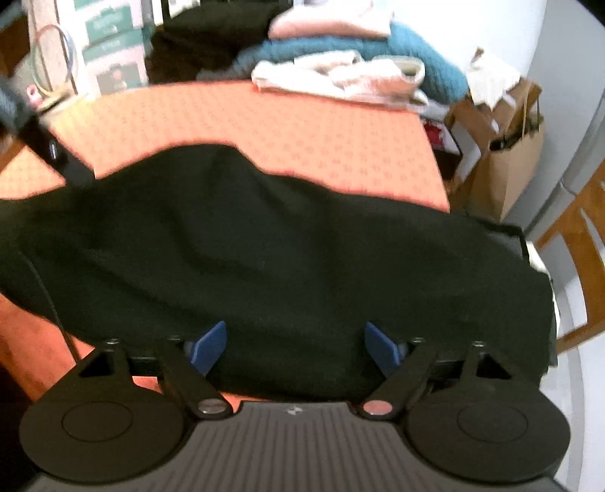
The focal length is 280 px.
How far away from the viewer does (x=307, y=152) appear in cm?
30.7

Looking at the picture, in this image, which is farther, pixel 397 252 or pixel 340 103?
pixel 340 103

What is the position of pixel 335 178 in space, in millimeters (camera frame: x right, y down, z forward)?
(44, -84, 281)

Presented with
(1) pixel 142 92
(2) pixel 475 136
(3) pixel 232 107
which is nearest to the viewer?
(3) pixel 232 107

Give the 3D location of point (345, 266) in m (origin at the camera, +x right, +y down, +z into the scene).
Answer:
(0.033, 0.004, 0.176)

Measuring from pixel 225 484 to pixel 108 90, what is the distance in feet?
2.484

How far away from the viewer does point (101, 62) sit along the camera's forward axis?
41.2 cm

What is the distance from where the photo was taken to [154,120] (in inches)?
14.44

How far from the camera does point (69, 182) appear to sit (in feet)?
0.458

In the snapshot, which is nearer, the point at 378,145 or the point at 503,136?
the point at 378,145

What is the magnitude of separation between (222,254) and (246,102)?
12.67 inches

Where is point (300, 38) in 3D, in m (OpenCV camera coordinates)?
(0.012, -0.368, 0.365)

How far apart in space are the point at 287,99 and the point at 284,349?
39.6 centimetres

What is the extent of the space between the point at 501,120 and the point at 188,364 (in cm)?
102.5

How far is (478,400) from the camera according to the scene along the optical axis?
0.170ft

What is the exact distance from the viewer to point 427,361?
0.251ft

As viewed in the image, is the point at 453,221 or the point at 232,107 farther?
the point at 232,107

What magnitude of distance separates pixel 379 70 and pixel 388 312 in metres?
0.377

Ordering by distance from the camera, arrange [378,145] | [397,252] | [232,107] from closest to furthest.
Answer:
[397,252] < [378,145] < [232,107]

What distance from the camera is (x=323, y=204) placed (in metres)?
0.208

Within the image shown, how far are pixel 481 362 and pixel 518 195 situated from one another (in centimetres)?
93.7

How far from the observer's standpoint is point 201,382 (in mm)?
67

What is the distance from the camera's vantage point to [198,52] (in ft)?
1.300
